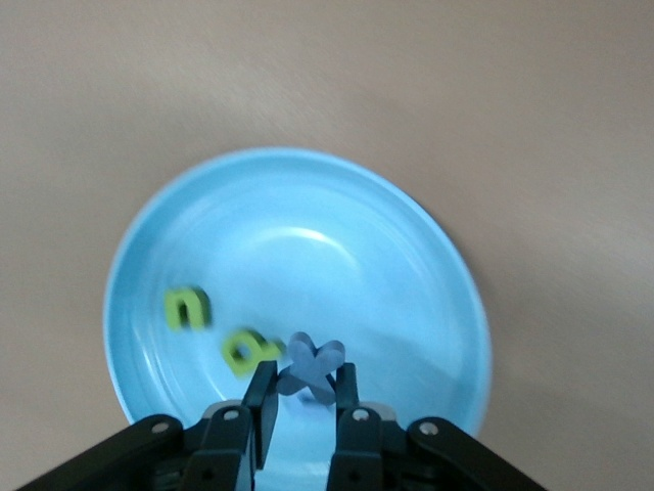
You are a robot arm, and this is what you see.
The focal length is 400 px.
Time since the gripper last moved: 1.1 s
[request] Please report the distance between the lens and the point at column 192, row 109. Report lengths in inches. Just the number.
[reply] 8.6
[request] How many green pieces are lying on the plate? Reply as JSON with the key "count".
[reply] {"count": 2}
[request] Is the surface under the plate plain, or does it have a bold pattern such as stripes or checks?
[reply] The surface is plain, with no bold pattern.
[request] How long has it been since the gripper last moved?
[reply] It has been 1.1 s since the gripper last moved.
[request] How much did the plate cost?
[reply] The photo doesn't show what the plate cost, so I can't tell.
